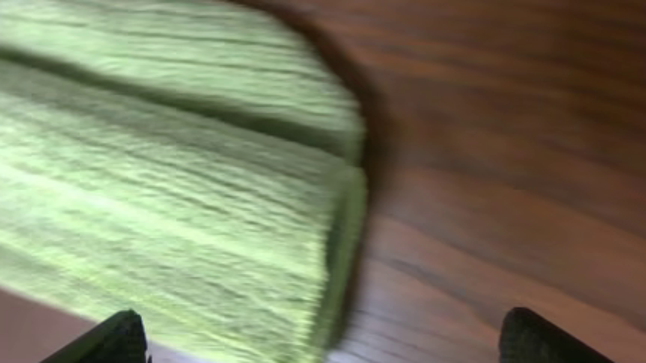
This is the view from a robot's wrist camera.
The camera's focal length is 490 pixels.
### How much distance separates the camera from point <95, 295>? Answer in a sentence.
The picture puts point <95, 295> at a depth of 191 mm.

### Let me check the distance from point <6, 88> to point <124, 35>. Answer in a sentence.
Taking depth into account, point <6, 88> and point <124, 35> are 52 mm apart.

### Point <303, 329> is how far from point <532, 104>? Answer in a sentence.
The Euclidean distance from point <532, 104> to point <303, 329> measures 99 mm.

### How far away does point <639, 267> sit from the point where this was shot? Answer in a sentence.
The depth at point <639, 267> is 141 mm.

